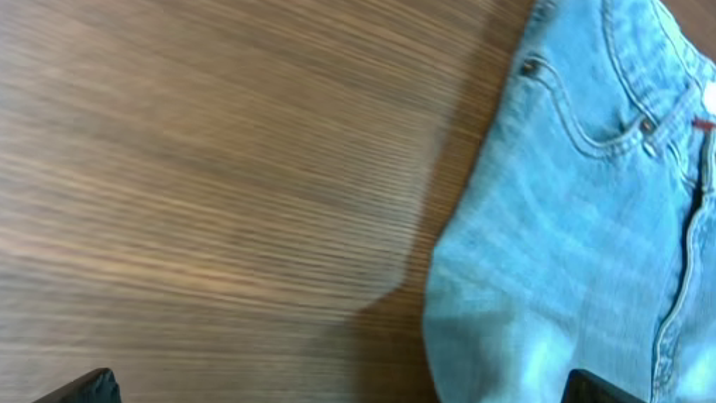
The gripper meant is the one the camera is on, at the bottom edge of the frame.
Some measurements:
How far should you strafe to line up with the denim, in centimetres? Answer: 17.0 cm right
how far in front of the tool tip is the denim, along the approach
[centimetres] Answer: 17.8 cm
